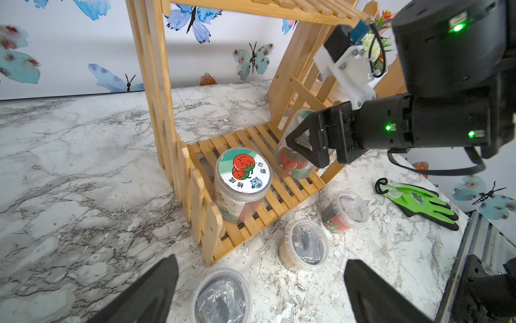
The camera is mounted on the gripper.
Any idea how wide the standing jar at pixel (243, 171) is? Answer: 7.7 centimeters
